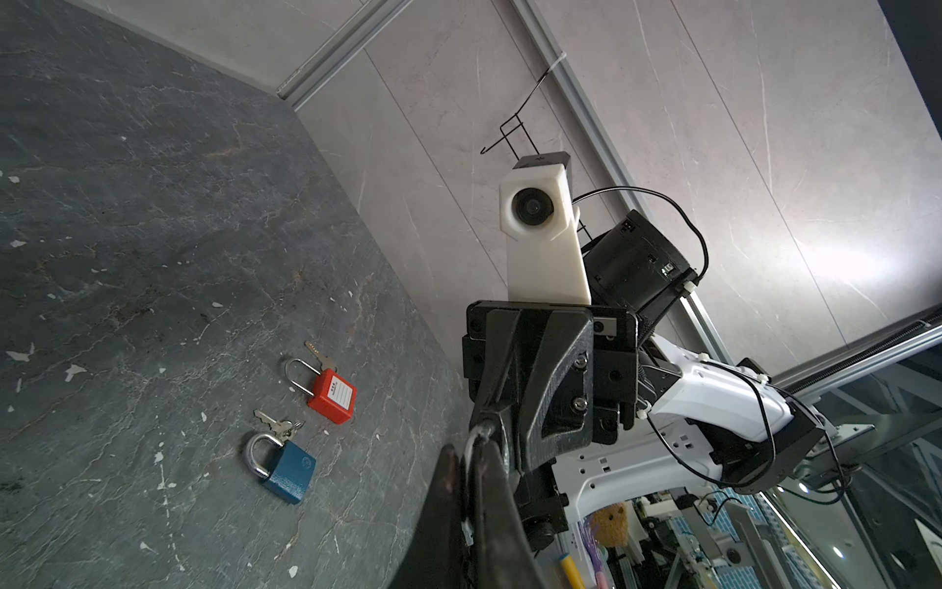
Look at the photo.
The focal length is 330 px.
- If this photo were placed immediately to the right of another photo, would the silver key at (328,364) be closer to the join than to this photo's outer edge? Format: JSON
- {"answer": "yes"}
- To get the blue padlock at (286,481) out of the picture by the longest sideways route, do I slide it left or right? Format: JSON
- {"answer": "right"}
